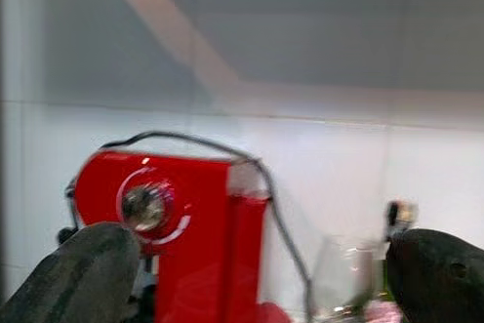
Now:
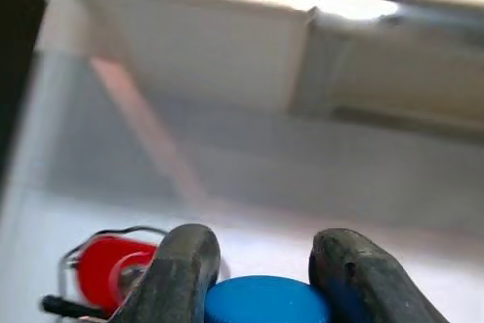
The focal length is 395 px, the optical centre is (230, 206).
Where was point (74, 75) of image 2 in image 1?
out of view
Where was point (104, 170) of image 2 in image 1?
[106, 66]
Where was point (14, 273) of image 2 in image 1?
[34, 203]
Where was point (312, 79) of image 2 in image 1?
out of view
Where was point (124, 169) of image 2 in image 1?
[129, 61]
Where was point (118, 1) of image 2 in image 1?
out of view
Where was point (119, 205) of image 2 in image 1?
[132, 108]
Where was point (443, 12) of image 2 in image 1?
out of view
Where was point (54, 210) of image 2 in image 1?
[59, 125]
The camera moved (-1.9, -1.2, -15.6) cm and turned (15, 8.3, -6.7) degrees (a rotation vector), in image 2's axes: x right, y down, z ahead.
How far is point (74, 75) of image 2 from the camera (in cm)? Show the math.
Match in image 1: out of view, so can't triangulate
Depth by eye ≈ 80.9 cm
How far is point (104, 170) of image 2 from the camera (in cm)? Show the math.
Match in image 1: (106, 66)
Lens distortion: small
Corrected for the turn = (106, 66) rotated by (-15, -8.3, 6.7) degrees = (61, 154)
Disparity in x = 61 − 104 = -43 px
Pixels from centre = 61 − 230 = -169 px
Depth = (focal length × move right − pixels from centre × move ahead) ÷ disparity = (395 × (-1.9) − (-169) × (-15.6)) ÷ (-43) = (-750.5 − 2636.4) ÷ (-43) = -3386.9 ÷ (-43) = 78.8 cm
